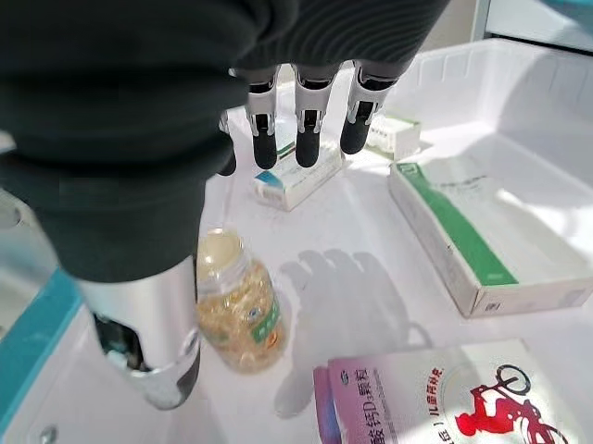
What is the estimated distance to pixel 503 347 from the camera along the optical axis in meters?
0.164

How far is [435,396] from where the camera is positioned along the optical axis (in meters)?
0.148

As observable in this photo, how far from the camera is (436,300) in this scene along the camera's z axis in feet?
0.736

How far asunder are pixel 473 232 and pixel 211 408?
0.235 meters

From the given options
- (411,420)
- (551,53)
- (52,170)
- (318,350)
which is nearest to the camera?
(52,170)

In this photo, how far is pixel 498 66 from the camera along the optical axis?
1.235 feet

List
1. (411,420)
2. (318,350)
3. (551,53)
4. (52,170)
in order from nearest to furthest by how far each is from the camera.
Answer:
(52,170) → (411,420) → (318,350) → (551,53)

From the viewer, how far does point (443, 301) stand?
0.223 meters

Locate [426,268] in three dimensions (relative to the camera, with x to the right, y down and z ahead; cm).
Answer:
(11.8, 3.7, 24.9)

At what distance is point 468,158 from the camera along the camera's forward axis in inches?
12.37

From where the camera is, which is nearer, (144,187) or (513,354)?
(144,187)

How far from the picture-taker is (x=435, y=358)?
16.4cm

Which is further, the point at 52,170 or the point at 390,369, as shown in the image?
the point at 390,369

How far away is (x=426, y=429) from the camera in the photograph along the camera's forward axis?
0.446 feet

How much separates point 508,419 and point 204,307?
0.164 meters

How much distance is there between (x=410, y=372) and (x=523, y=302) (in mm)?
101

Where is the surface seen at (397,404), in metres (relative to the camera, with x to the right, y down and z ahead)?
(0.054, 0.092, 0.147)

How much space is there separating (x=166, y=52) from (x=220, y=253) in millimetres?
127

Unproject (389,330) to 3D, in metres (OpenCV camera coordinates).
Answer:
(0.072, 0.077, 0.211)

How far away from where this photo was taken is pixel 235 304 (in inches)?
6.53

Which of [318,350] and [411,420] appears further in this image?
[318,350]

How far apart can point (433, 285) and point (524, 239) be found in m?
0.076

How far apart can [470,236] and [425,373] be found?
121 mm
